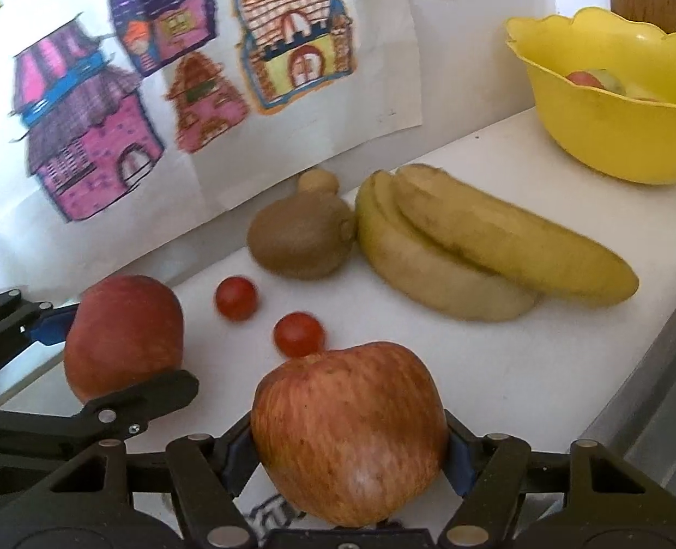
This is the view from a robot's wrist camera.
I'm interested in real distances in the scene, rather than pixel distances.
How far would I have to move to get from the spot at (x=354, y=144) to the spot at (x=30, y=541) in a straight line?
29.5 cm
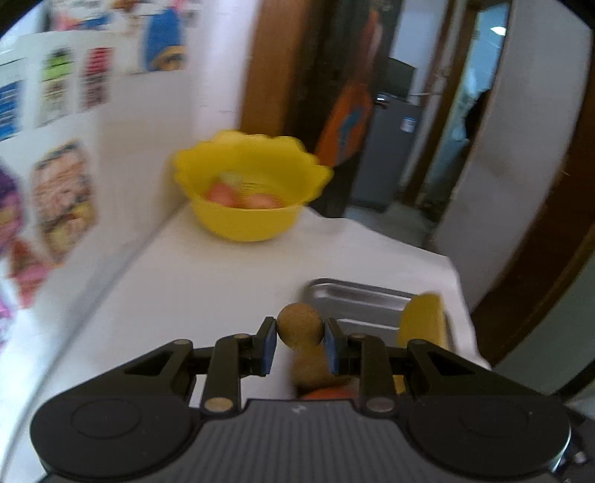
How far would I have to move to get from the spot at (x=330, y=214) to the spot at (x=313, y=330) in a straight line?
121.5 cm
